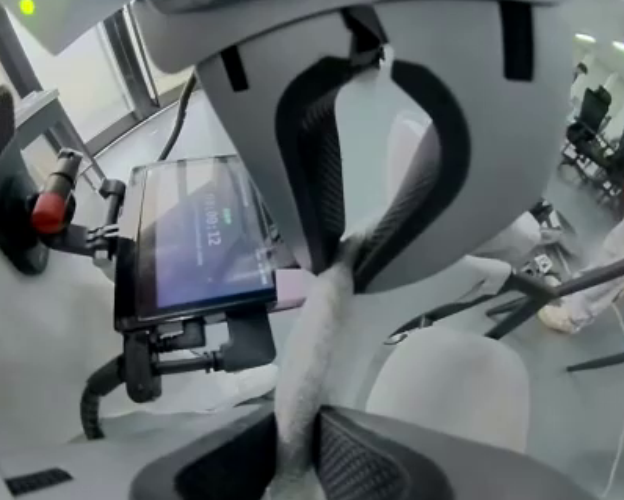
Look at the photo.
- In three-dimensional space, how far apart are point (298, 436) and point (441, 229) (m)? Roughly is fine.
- 0.08 m.
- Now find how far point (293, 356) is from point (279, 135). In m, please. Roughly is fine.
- 0.07 m.
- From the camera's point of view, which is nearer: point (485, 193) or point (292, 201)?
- Point (485, 193).
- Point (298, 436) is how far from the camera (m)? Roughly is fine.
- 0.06 m.
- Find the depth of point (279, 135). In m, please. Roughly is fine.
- 0.07 m.
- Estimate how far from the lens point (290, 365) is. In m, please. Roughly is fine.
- 0.07 m.
